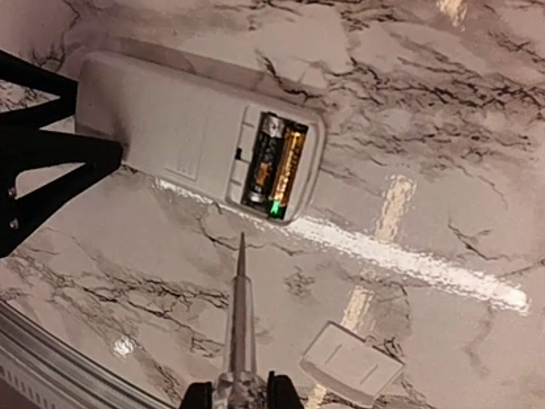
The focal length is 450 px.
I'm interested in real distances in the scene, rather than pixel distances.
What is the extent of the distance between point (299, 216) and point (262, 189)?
2.6cm

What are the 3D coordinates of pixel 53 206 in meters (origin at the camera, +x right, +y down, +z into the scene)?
(-0.105, 0.002, 0.200)

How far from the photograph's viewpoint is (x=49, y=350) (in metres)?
0.35

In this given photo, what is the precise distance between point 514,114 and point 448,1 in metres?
0.05

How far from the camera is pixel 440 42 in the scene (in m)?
0.17

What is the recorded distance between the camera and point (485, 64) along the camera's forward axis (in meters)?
0.17

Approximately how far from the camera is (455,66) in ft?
0.56

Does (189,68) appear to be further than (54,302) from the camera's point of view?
No

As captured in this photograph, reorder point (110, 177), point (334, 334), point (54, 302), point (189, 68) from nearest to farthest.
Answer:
point (189, 68)
point (334, 334)
point (110, 177)
point (54, 302)

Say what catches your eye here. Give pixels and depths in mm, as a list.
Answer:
- remote control [172,127]: 206 mm

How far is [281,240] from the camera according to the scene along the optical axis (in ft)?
0.74

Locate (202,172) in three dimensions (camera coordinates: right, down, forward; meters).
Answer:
(-0.033, -0.015, 0.208)

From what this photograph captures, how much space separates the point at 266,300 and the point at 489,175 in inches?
5.18

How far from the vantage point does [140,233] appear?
259 mm

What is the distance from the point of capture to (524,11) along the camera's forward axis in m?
0.15

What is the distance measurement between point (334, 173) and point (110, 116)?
11.6cm

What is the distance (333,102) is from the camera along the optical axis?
0.19m

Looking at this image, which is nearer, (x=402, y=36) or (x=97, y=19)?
(x=402, y=36)
